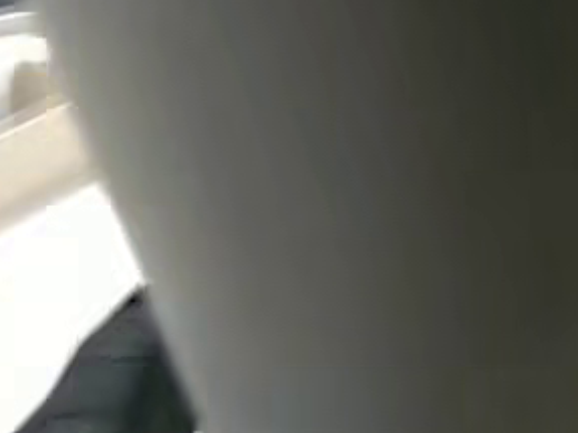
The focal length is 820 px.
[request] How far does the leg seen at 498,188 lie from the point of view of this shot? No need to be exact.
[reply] Roughly 0.04 meters from the viewpoint.
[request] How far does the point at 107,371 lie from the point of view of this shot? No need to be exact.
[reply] Roughly 0.07 meters from the viewpoint.
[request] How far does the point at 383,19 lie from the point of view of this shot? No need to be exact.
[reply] Roughly 0.04 meters from the viewpoint.
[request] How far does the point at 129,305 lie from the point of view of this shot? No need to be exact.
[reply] Roughly 0.09 meters from the viewpoint.
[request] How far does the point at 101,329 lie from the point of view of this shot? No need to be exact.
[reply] Roughly 0.08 meters from the viewpoint.
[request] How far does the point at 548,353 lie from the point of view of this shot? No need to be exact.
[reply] Roughly 0.05 meters from the viewpoint.
